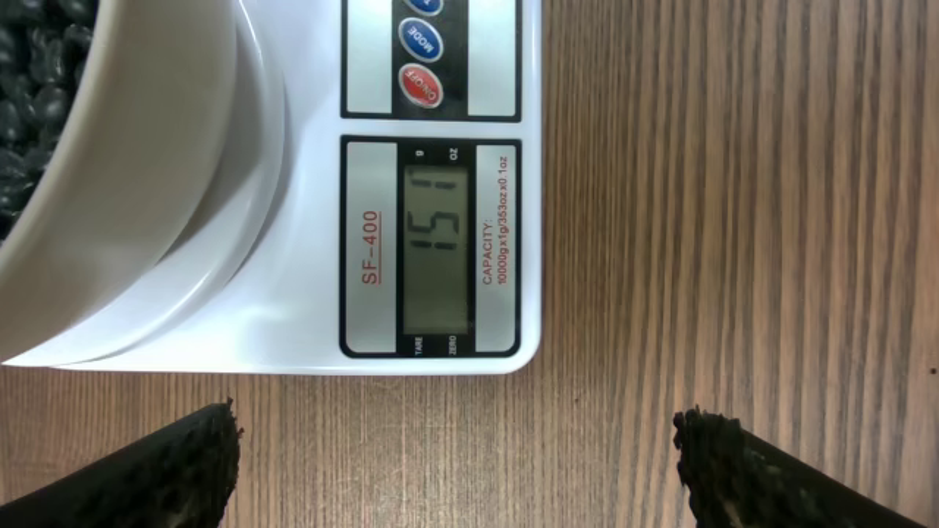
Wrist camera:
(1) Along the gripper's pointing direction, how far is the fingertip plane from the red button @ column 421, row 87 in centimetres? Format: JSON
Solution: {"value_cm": 8.6}
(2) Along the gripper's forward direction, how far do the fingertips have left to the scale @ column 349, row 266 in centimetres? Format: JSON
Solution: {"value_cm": 6.0}
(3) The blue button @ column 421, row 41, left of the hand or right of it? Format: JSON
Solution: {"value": "left"}
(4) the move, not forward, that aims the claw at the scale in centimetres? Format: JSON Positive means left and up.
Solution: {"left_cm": 3.6, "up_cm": 0.8}
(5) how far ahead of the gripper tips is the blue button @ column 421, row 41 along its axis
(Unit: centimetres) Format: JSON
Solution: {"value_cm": 9.2}
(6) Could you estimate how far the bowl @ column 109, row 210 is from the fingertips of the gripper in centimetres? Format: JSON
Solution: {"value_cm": 7.5}
